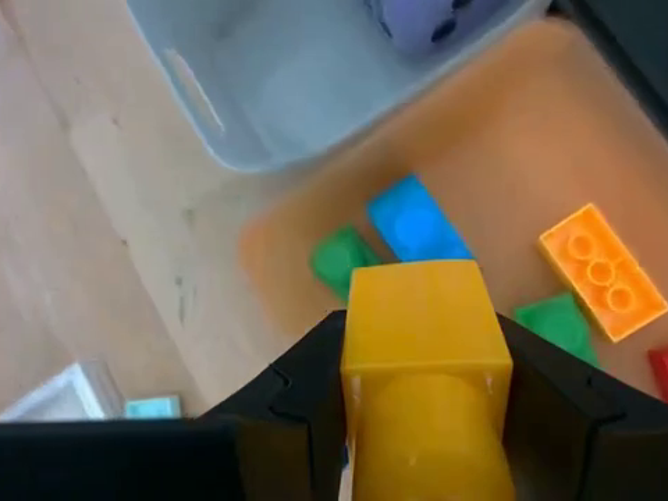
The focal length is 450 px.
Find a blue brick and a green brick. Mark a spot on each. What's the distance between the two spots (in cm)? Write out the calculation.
Blue brick: at (407, 216), depth ≈ 21.6 cm
Green brick: at (341, 255), depth ≈ 23.1 cm
Gap in the image plane ≈ 3.7 cm
Depth gap = 23.1 − 21.6 = 1.5 cm
Total distance = √(gap in the image plane² + depth gap²) = √(3.7² + 1.5²) = 4.0 cm
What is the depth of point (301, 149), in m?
0.28
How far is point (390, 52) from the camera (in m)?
0.27
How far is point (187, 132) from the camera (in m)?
0.30
